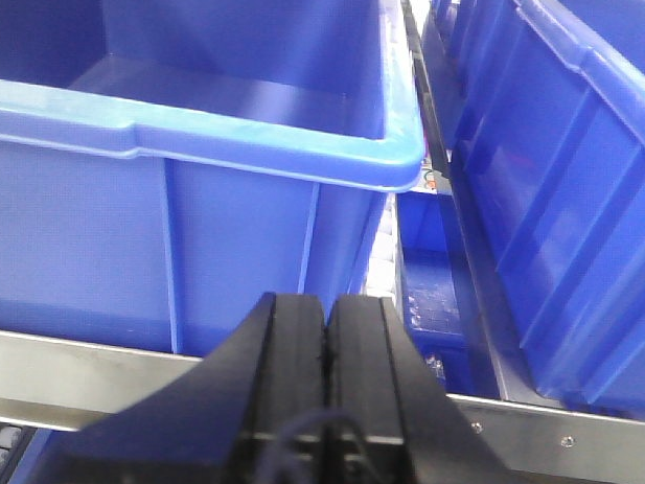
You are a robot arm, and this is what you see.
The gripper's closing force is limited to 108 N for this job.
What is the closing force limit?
108 N
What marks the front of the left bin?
Thin vertical ridges
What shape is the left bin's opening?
It looks roughly rectangular with a rounded corner.
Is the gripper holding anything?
No, there is nothing between its fingers.
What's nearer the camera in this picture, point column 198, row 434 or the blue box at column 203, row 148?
Point column 198, row 434.
